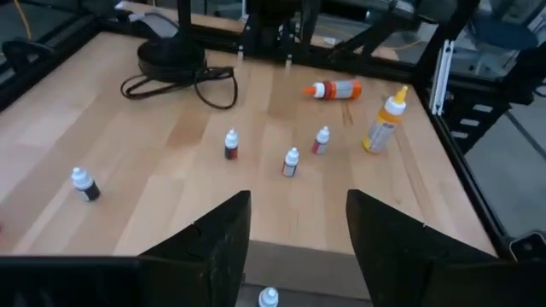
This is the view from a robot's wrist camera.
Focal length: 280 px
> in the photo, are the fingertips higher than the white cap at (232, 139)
No.
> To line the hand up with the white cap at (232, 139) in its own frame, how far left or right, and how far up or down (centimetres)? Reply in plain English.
The in-plane displacement from the gripper axis to the white cap at (232, 139) amounts to 7.1 centimetres left and 5.3 centimetres down.
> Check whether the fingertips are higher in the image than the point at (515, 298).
Yes.
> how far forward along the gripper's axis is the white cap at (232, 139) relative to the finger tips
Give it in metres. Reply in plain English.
The forward offset of the white cap at (232, 139) from the gripper's fingertips along the gripper's pointing direction is 0.272 metres.
